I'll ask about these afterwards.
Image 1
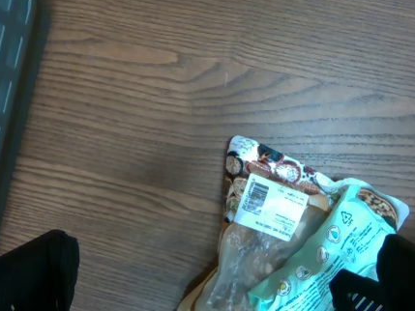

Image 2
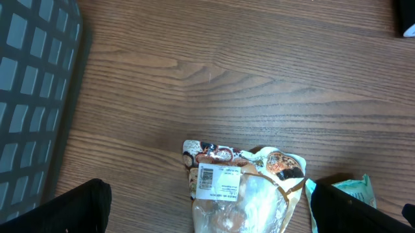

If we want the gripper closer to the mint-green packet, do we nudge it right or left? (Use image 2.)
right
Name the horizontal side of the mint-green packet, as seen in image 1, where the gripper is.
left
